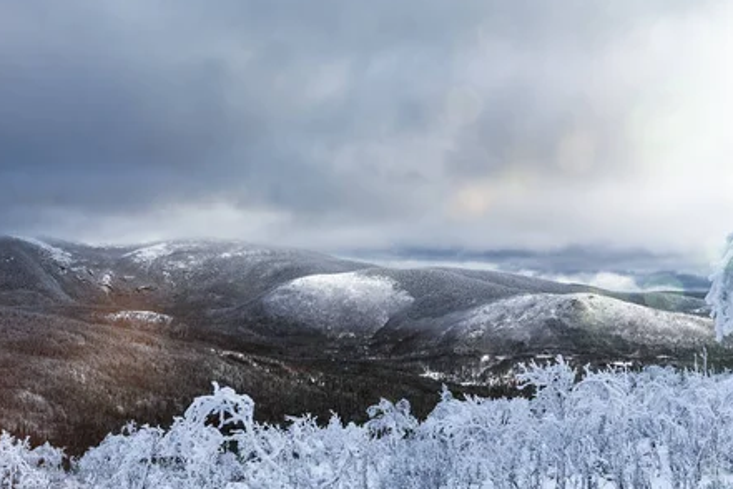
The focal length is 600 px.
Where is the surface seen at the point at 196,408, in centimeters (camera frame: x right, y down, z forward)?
(-364, 353, 1331)

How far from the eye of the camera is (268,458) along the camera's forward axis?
12.2 meters

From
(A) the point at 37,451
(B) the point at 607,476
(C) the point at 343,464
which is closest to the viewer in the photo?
(C) the point at 343,464

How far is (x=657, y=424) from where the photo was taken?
20.8 meters

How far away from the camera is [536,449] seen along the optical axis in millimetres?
21171

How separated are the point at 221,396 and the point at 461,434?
1801 cm

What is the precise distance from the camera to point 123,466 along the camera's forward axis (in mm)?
19269

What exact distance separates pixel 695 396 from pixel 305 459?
18072mm

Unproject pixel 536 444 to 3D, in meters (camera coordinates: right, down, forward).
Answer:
(5.81, 6.83, 20.45)

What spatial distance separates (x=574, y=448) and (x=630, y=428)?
10.9ft

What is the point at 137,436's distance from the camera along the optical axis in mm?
23986

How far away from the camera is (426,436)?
37669 mm

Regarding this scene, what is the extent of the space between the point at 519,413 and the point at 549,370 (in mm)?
4993

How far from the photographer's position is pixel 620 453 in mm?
17852

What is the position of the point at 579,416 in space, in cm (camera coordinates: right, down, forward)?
(681, 549, 1903)

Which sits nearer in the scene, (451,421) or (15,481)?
(451,421)

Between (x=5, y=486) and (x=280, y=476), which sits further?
(x=5, y=486)

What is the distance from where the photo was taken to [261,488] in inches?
572

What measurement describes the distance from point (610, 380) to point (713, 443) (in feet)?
15.9

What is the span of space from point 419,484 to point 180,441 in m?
19.9

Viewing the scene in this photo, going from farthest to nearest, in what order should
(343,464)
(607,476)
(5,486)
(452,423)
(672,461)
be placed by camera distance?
(5,486)
(452,423)
(607,476)
(672,461)
(343,464)

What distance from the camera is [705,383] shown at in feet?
108

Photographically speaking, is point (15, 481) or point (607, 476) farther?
point (15, 481)
